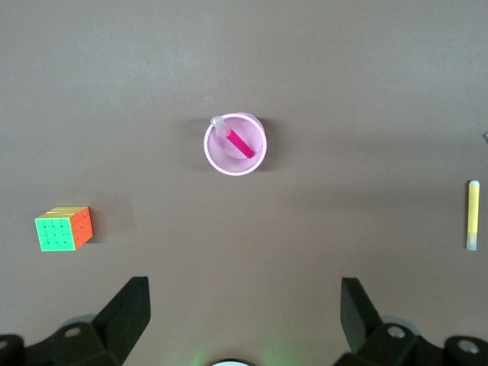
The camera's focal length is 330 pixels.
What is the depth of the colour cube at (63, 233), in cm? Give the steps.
True size ≈ 7.7 cm
Edge pixels: (63, 207), (64, 250)
Apparent size = sqrt((64 - 63)^2 + (250 - 207)^2) = 43 px
Distance = focal length * true size / apparent size = 330 * 7.7 / 43 = 59.1 cm
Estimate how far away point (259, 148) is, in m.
0.56
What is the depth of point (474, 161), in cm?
56.8
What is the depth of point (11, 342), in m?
0.10
